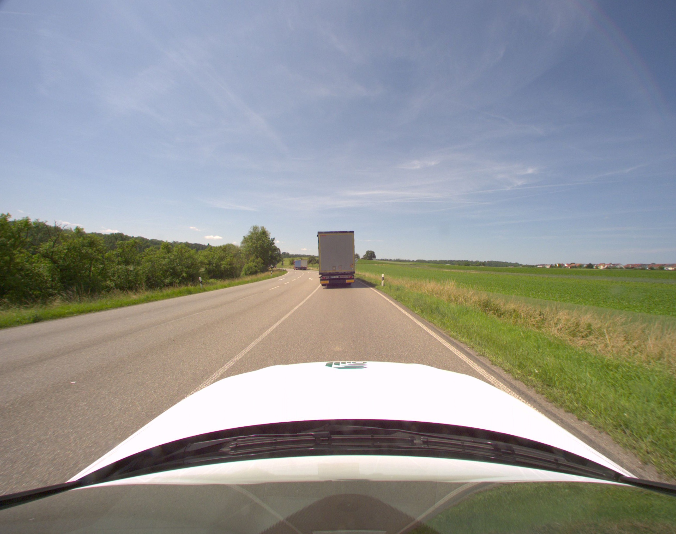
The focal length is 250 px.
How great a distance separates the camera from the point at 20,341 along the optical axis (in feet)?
18.3

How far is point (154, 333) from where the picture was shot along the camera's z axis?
611 centimetres

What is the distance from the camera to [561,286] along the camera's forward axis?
39222mm

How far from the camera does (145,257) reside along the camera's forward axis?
2264 cm

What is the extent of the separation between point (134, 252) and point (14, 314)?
15783 mm

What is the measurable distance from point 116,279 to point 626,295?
1919 inches

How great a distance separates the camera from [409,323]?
6726mm

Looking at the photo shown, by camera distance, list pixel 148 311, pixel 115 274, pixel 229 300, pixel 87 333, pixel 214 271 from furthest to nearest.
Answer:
1. pixel 214 271
2. pixel 115 274
3. pixel 229 300
4. pixel 148 311
5. pixel 87 333

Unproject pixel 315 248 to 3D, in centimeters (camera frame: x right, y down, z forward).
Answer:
(-181, -114, 1709)

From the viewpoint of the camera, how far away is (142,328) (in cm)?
662

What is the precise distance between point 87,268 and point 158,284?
19.2 feet

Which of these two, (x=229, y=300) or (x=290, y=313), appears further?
(x=229, y=300)

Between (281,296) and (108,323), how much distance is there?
728 centimetres

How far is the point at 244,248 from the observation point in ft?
252

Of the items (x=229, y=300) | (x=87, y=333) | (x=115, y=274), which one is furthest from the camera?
(x=115, y=274)

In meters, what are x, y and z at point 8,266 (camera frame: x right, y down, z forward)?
(-18.21, 0.08, 13.79)

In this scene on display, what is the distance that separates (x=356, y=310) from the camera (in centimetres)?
885

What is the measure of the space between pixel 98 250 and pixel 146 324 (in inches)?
707

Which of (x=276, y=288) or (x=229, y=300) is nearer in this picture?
(x=229, y=300)

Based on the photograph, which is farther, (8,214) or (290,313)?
(8,214)

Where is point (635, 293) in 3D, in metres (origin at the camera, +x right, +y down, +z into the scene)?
(34.16, 3.21, 29.47)

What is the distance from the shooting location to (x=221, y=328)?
21.4ft

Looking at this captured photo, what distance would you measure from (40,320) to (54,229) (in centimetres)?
1214
